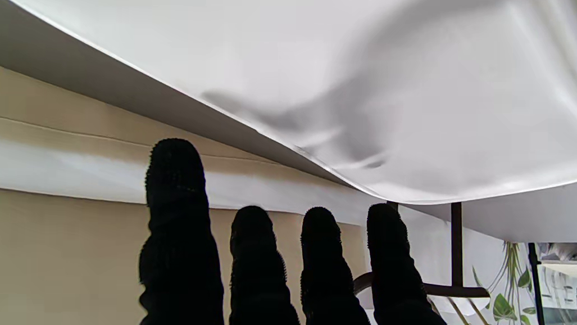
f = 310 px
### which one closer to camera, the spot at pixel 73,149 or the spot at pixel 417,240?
The spot at pixel 73,149

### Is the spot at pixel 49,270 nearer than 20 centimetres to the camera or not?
No

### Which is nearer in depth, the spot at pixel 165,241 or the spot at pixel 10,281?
The spot at pixel 165,241

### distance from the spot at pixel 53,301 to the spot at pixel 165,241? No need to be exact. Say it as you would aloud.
Thirty-seven centimetres

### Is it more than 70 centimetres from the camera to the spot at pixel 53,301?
No

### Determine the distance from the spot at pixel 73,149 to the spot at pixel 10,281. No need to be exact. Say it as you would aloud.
Fifteen centimetres

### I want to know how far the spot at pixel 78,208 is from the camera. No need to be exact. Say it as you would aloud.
Thirty-eight centimetres

